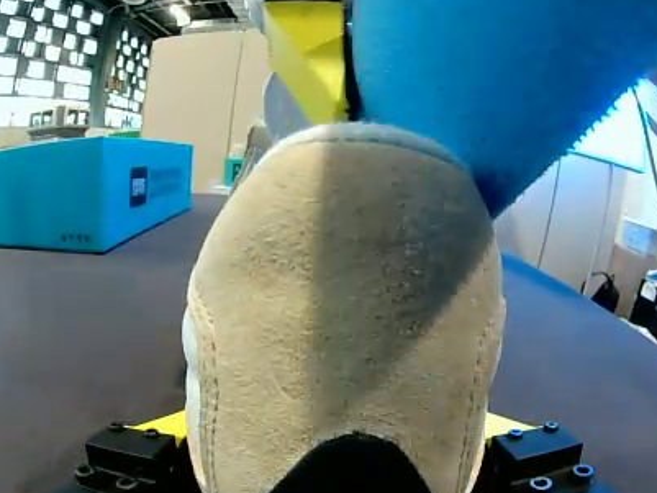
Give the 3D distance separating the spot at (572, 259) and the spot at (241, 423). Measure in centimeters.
289.9
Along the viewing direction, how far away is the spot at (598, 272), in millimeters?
1999
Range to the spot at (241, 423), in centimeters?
6.0
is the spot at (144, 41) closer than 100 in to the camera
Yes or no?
no
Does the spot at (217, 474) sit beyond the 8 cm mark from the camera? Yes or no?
no
